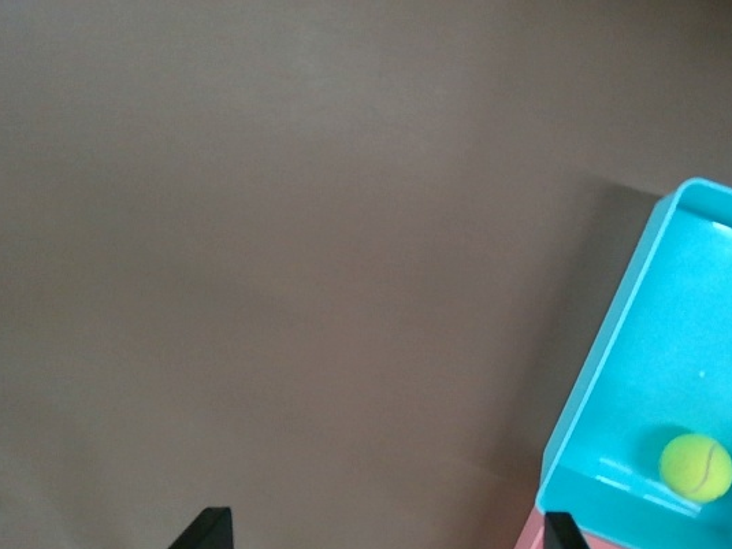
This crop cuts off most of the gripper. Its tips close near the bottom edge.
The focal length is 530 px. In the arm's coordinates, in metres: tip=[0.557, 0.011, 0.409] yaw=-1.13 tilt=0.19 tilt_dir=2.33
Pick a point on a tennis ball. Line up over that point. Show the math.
Tennis ball: at (695, 466)
Where the gripper would land: (484, 319)
Error right in the image ≈ 0.205 m
Error up in the image ≈ -0.128 m
Image right, in the arm's axes = (cos(yaw), sin(yaw)) = (cos(-1.13), sin(-1.13)) = (0.427, -0.904)
Image up, in the arm's axes = (-sin(yaw), cos(yaw)) = (0.904, 0.427)
Move = error right × image right + error up × image up = 0.205 × (0.427, -0.904) + (-0.128) × (0.904, 0.427) = (-0.028, -0.240) m
New position = tip + move = (0.557, 0.011) + (-0.028, -0.240) = (0.529, -0.229) m
Distance to move = √((-0.028)² + (-0.240)²) = 0.242 m
Lined up before moving (within 0.02 m)? 0.242 ≥ 0.02, so no
